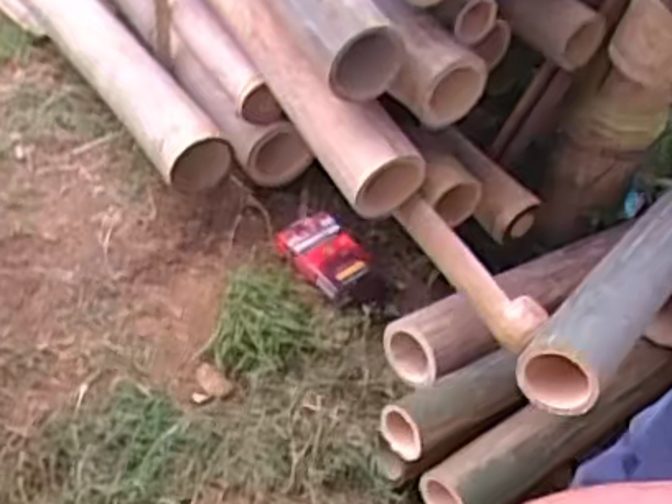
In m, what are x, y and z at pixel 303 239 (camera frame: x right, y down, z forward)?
(-0.033, -0.012, 0.974)

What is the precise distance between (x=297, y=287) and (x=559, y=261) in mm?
260

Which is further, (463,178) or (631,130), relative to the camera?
(631,130)

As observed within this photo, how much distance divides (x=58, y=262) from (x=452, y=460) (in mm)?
415

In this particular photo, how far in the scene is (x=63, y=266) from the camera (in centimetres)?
91.5

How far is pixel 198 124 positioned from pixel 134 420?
0.960 feet

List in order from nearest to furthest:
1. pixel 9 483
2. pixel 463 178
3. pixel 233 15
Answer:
pixel 9 483, pixel 463 178, pixel 233 15

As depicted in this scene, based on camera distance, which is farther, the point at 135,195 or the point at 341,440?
the point at 135,195

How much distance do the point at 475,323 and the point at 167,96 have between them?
0.379 m

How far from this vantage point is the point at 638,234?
2.695 ft

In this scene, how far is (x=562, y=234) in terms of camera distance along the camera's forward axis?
104.6cm

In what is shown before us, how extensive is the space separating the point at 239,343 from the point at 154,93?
26.2 centimetres

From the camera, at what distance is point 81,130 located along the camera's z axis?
107.8 cm

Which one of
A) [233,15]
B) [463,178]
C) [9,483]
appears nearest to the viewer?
[9,483]

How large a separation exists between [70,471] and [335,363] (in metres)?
0.263

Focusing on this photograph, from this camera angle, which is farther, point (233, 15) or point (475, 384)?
point (233, 15)

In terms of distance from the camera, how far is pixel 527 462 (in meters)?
0.807

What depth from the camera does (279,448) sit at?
855mm

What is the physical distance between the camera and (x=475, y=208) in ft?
2.888

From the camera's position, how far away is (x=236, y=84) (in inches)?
38.31

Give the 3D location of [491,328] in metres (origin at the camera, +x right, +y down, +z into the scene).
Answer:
(0.130, 0.064, 0.804)

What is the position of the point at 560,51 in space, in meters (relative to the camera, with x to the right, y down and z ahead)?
(0.204, -0.182, 0.876)

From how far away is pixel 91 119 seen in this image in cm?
108.9
